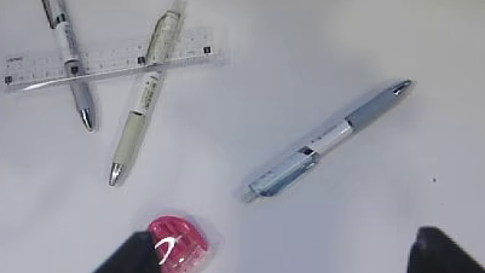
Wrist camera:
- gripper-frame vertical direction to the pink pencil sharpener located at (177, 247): down
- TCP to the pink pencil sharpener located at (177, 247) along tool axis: 23cm
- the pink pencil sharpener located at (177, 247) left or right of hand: left
